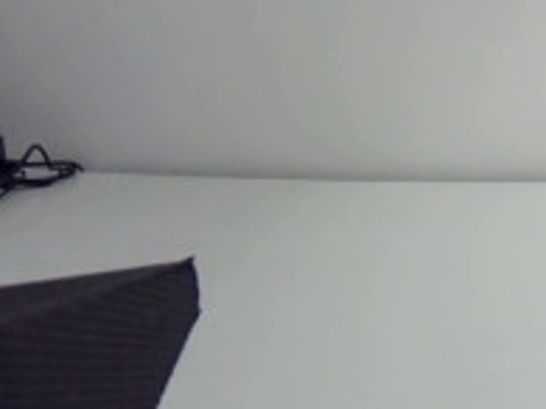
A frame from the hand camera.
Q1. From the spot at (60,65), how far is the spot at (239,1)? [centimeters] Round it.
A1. 27 cm

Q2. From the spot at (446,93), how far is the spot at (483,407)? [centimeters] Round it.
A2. 48 cm

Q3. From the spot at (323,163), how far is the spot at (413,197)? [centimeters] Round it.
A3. 14 cm

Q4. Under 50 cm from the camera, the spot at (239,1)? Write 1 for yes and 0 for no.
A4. 0

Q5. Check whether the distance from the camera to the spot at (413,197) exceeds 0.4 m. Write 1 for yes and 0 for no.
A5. 1

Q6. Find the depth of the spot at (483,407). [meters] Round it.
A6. 0.36 m

